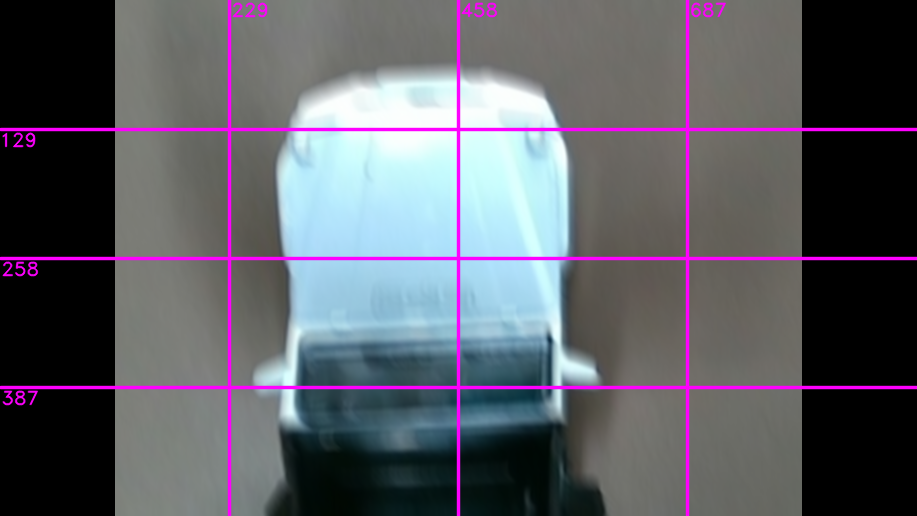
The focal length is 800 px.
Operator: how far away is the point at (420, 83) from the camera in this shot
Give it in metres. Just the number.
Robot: 0.136
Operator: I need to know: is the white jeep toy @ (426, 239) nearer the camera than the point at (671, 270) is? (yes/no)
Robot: Yes
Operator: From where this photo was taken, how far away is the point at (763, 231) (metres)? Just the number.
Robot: 0.165
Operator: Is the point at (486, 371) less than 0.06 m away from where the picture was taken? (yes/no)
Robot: No
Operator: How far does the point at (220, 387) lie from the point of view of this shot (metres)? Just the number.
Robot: 0.170
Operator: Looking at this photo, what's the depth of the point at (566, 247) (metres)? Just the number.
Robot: 0.153
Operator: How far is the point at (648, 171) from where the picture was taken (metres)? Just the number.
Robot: 0.161
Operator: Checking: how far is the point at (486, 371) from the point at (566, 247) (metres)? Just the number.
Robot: 0.037
